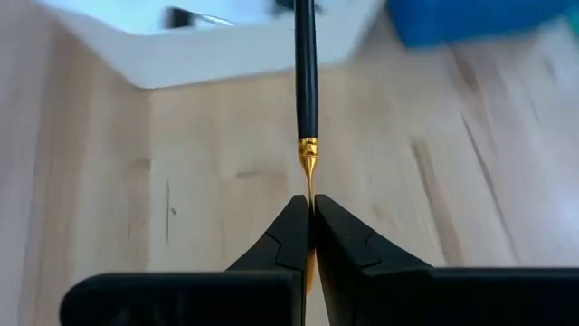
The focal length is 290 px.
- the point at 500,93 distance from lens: 21.7cm.
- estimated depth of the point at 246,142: 20.3cm.
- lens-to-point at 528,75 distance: 22.2cm.
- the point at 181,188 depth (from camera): 19.1cm.
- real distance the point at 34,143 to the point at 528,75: 36.3cm.
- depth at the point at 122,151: 19.9cm.
